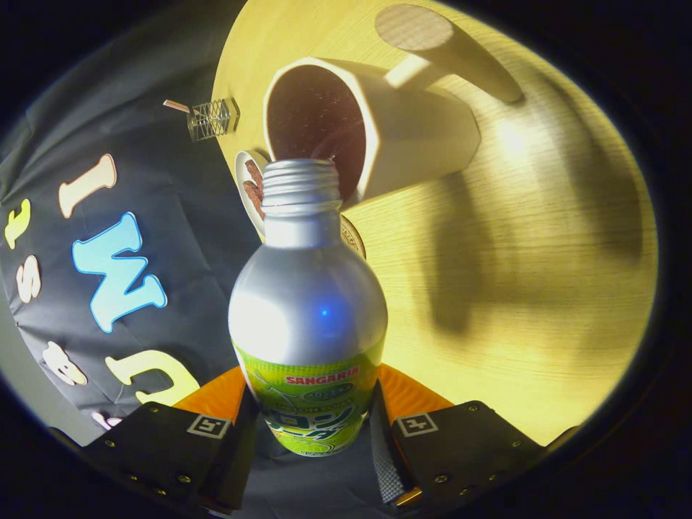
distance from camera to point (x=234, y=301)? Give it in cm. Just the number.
7.8
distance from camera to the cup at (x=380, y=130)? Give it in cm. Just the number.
6.2
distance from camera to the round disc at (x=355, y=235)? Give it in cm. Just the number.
27.1
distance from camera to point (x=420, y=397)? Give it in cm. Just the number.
9.1
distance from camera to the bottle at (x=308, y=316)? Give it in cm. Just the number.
7.0
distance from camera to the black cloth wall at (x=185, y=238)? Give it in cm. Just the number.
55.2
